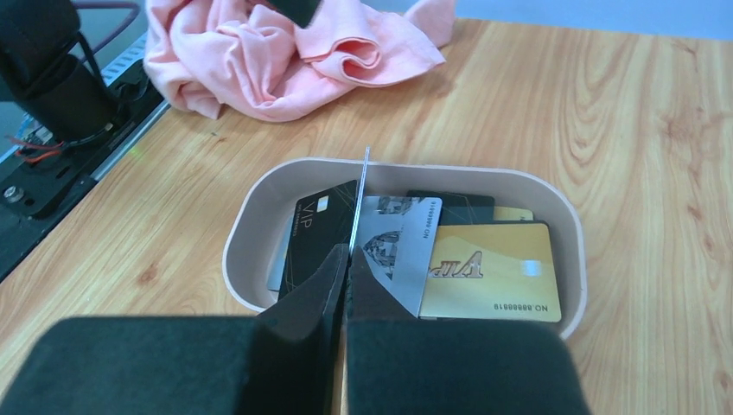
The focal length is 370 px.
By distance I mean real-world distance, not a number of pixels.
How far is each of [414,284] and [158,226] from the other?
210 mm

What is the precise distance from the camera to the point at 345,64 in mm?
305

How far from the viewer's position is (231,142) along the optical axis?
330mm

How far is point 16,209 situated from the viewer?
317mm

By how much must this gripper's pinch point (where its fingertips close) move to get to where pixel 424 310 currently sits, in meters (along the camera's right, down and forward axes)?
(0.039, 0.036, 0.047)

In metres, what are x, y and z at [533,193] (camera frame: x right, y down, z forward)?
(0.097, -0.007, 0.211)

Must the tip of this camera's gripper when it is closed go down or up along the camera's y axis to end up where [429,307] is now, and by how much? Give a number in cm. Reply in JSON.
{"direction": "down", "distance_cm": 3.4}

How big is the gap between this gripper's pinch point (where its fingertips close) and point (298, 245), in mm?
105

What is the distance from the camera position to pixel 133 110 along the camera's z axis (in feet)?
1.199

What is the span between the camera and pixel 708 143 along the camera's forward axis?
250 millimetres

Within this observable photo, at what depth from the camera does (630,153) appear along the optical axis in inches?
10.06

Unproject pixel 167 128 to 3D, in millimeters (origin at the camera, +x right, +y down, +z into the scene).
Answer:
(-189, -74, 357)

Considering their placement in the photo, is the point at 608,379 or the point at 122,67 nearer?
the point at 608,379

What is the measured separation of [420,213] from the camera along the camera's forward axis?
0.226m

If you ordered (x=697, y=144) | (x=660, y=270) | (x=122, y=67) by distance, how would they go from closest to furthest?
1. (x=660, y=270)
2. (x=697, y=144)
3. (x=122, y=67)

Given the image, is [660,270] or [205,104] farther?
[205,104]

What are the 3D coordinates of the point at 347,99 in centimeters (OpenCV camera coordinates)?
(-1.4, -9.5, 33.5)

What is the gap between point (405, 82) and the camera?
0.334m

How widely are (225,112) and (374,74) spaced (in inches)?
5.90

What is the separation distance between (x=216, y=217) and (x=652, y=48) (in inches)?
15.00

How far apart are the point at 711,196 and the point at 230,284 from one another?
0.293 m

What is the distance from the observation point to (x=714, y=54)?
0.292m

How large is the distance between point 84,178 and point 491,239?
0.347m

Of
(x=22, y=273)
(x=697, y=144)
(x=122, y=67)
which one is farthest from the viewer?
(x=122, y=67)

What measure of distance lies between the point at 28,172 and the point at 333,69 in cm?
29.7

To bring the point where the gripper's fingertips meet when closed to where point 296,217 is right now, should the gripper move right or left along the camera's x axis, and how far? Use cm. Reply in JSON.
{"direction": "left", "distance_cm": 4.1}
